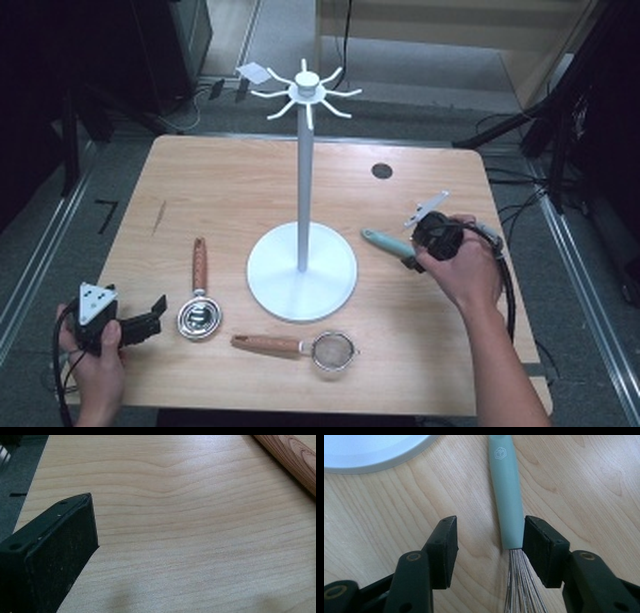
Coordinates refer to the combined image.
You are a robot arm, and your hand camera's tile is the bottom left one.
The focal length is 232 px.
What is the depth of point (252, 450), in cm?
18.4
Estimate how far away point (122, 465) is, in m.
0.169
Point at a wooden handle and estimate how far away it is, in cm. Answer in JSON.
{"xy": [296, 454], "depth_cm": 15.5}
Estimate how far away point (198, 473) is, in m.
0.165
